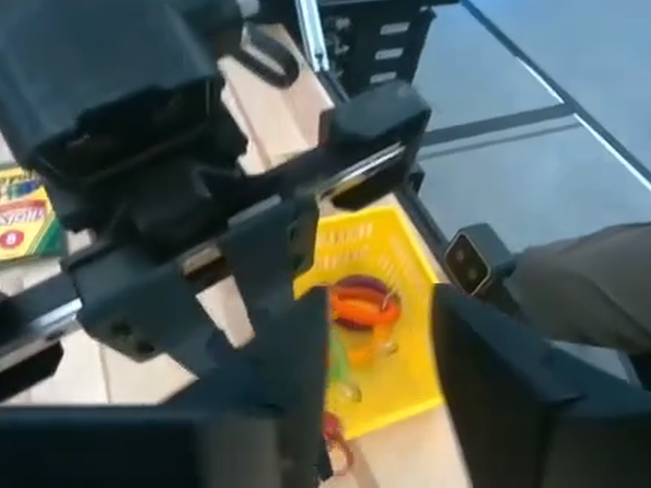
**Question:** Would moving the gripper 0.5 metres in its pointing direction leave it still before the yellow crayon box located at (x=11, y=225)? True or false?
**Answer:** false

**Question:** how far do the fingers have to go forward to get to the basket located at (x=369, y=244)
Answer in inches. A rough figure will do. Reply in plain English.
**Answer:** Only counting the approach direction, the basket located at (x=369, y=244) is forward of the fingertip plane by 11 inches.

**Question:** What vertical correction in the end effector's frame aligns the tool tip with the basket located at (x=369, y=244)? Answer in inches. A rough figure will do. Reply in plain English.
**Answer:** The gripper's vertical error to the basket located at (x=369, y=244), expressed in its own frame, is 4 inches down.

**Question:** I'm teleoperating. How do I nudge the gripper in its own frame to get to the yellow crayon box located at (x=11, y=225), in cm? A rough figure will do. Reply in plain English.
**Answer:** Measured from the fingertips in the gripper frame, the yellow crayon box located at (x=11, y=225) lies 27 centimetres to the left, 8 centimetres down and 26 centimetres forward.

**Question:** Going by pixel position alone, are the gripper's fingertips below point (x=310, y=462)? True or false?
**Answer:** False.

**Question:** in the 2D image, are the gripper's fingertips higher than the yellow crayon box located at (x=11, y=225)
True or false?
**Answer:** False.

